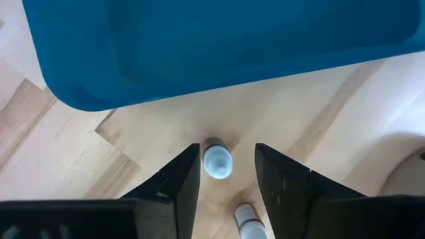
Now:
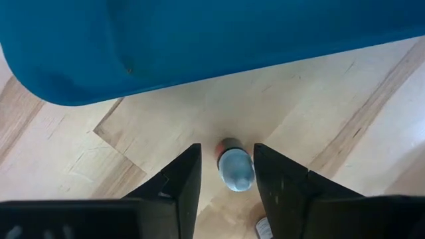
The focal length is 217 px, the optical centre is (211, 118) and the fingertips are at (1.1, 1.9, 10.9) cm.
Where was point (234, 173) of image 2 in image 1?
[215, 164]
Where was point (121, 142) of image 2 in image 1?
[119, 140]
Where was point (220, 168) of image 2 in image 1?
[204, 161]
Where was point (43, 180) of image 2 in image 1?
[48, 173]
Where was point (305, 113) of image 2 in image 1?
[276, 119]
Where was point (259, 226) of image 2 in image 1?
[237, 211]
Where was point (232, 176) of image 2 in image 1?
[214, 167]
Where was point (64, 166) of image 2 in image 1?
[67, 161]
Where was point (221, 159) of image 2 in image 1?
[205, 154]
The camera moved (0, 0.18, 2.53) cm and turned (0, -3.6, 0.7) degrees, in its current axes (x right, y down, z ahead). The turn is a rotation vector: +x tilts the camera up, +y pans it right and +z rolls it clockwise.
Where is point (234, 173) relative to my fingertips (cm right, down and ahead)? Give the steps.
In image 1: (215, 164)
Lens distortion: small
Corrected for the turn = (215, 164) rotated by (0, 3.6, -0.7) degrees = (229, 164)
Disparity in y = 164 − 173 = -9 px, too small to triangulate
Depth ≈ 10.3 cm
Right of the camera = (x − centre x) × depth ÷ focal length = (234 − 211) × 10.3 ÷ 217 = 1.1 cm
Down from the camera = (y − centre y) × depth ÷ focal length = (173 − 118) × 10.3 ÷ 217 = 2.6 cm
Offset = (right, down, depth) − fingertips = (1.1, 2.6, 10.3) − (1.1, 1.9, 10.9) = (0.0, 0.7, -0.6) cm
Is that point where the fingertips would close? yes
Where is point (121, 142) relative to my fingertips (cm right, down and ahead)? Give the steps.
In image 1: (119, 140)
Lens distortion: small
Corrected for the turn = (119, 140) rotated by (0, 3.6, -0.7) degrees = (135, 140)
Disparity in x = 135 − 121 = 14 px
Pixels from centre = 135 − 211 = -76 px
Depth = (focal length × move right − pixels from centre × move ahead) ÷ disparity = (217 × 0 − (-76) × 2.53) ÷ 14 = (0 − (-192.28)) ÷ 14 = 192.28 ÷ 14 = 13.7 cm
Right of the camera = (x − centre x) × depth ÷ focal length = (121 − 211) × 13.7 ÷ 217 = -5.7 cm
Down from the camera = (y − centre y) × depth ÷ focal length = (142 − 118) × 13.7 ÷ 217 = 1.5 cm
Offset = (right, down, depth) − fingertips = (-5.7, 1.5, 13.7) − (1.1, 1.9, 10.9) = (-6.8, -0.4, 2.8) cm
Is that point where the fingertips would close? no
